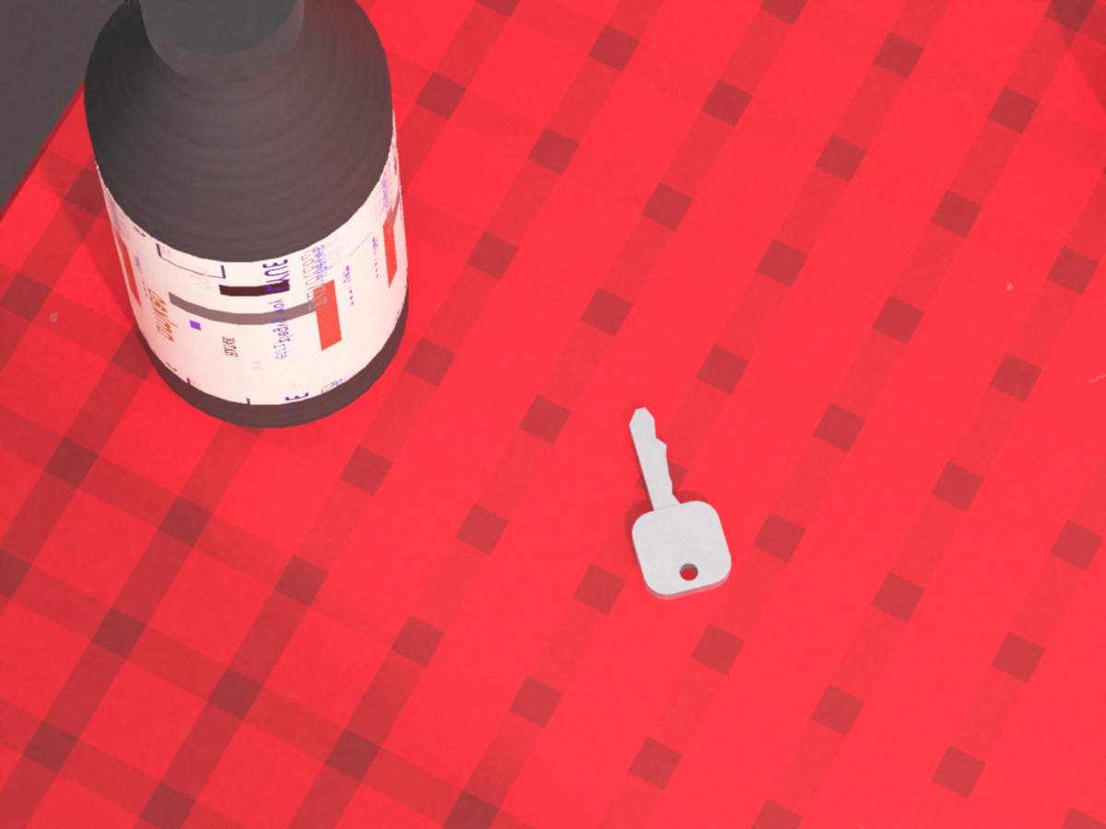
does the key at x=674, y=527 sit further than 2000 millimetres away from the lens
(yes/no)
No
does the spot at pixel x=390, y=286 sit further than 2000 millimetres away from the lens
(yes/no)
No
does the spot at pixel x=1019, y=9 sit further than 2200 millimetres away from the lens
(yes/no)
No
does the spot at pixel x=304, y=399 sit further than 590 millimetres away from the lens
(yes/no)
Yes
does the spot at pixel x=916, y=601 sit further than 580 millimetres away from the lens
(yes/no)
Yes
